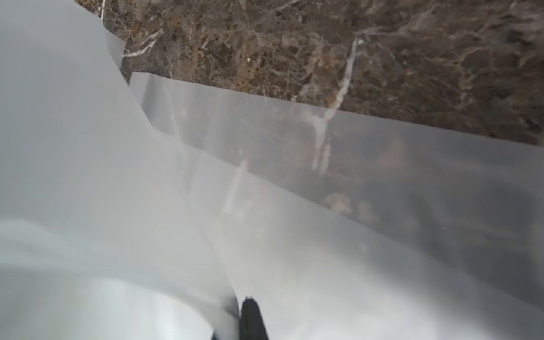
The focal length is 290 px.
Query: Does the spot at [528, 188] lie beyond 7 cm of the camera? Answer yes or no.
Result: Yes.
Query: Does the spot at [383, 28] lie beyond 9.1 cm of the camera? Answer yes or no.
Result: Yes.
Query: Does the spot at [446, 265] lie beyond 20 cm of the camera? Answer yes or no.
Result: No.
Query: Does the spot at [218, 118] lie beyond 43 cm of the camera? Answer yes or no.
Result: No.
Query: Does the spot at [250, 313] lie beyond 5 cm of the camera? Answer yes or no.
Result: Yes.
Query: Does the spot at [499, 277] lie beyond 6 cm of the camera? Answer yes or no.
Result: Yes.
